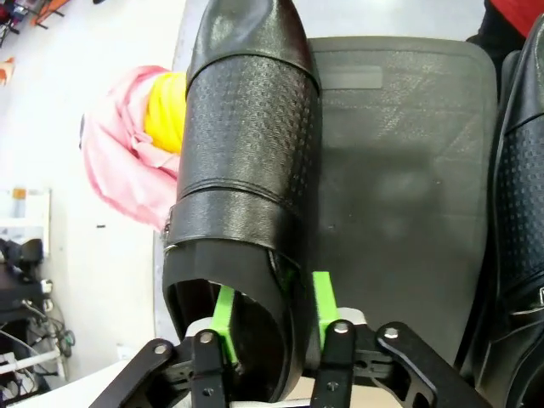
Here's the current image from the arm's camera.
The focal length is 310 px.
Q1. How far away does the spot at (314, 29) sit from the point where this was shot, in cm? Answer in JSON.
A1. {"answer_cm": 118.3}

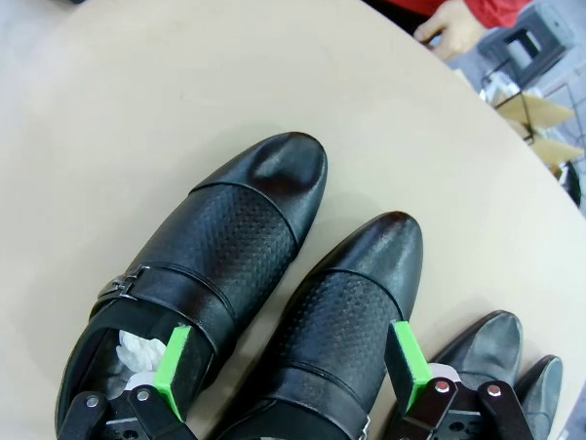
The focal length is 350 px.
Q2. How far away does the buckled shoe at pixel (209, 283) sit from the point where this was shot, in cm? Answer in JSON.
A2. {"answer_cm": 18.5}

